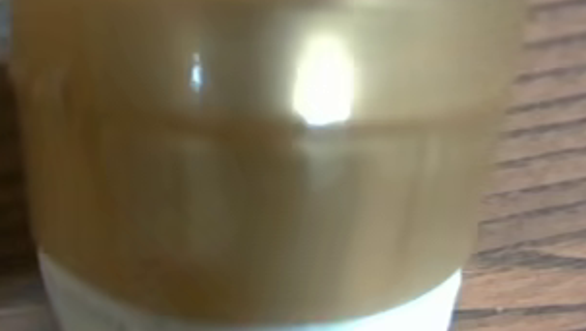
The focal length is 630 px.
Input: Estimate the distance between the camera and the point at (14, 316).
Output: 0.12 m
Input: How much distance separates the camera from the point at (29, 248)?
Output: 0.12 m
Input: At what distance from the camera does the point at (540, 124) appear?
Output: 0.17 m
